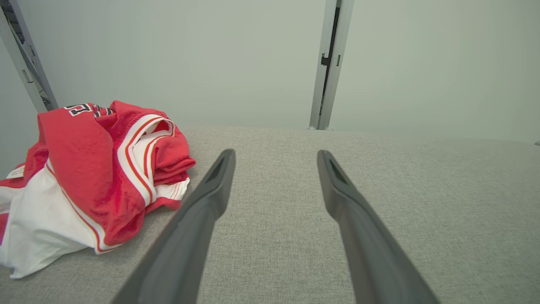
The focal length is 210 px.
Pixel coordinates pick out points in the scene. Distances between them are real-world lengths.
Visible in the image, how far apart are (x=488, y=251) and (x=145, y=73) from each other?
91.3cm

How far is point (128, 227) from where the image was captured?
0.201m

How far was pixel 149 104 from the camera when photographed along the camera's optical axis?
2.479 ft

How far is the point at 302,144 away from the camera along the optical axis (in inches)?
15.71

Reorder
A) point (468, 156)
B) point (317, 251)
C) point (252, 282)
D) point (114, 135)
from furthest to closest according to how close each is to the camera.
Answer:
point (468, 156)
point (114, 135)
point (317, 251)
point (252, 282)

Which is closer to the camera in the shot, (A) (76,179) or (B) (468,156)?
(A) (76,179)

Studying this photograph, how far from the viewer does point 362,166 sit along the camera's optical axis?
338mm

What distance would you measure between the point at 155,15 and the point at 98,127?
0.577 metres

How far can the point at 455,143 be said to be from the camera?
1.466 ft

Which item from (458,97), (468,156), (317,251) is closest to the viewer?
(317,251)

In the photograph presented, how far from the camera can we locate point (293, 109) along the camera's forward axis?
0.762 metres

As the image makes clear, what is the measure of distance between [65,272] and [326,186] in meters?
0.263

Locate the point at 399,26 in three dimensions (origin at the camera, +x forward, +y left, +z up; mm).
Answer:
(621, -404, 366)

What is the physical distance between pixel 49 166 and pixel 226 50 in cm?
57.5

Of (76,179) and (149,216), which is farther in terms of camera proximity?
(149,216)

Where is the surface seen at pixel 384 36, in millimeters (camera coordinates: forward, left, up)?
(636, -366, 341)

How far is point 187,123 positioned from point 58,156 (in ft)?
2.031

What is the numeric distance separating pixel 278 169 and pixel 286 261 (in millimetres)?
145

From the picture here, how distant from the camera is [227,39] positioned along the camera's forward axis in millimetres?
650

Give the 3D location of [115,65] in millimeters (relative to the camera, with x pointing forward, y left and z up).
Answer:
(696, 533, 275)

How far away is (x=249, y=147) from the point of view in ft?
1.251

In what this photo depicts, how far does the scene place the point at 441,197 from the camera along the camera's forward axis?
10.96 inches
